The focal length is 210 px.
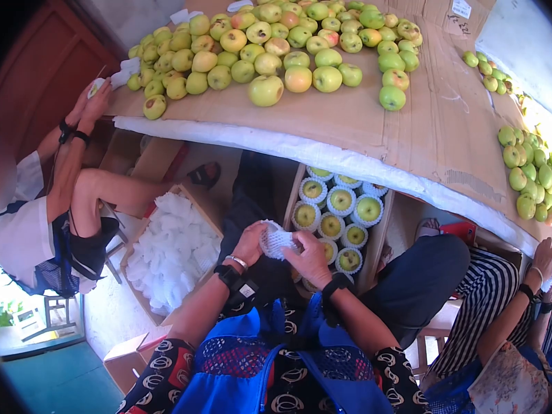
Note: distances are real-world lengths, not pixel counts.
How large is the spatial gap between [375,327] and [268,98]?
1.565 ft

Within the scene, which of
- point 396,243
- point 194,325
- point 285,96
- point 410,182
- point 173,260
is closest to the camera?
point 194,325

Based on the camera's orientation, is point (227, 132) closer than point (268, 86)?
No

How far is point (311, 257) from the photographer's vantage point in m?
0.42

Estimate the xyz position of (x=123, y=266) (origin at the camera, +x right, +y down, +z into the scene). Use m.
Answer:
(-0.548, 0.204, 0.588)

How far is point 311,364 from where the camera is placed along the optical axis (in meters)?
0.18

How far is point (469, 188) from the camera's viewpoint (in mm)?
321

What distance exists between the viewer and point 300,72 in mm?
375

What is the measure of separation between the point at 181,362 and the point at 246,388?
4.94 inches

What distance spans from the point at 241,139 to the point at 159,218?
375 mm

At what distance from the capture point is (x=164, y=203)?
1.783 ft

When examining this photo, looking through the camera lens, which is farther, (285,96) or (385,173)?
(285,96)

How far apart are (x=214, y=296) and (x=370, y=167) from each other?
0.38m

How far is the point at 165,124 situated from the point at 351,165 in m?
0.46

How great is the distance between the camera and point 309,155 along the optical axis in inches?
15.61

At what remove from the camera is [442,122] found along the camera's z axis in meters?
0.36

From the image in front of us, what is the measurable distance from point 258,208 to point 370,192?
31.4 cm

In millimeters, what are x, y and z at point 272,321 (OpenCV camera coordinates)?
(-8, 193, 320)

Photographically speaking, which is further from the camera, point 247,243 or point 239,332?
point 247,243

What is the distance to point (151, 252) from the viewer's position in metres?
0.57

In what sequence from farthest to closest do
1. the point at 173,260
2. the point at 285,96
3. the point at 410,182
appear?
the point at 173,260, the point at 285,96, the point at 410,182

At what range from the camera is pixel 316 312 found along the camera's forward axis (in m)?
0.32

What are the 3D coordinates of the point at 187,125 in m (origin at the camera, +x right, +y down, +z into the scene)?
(-0.212, -0.193, 0.445)
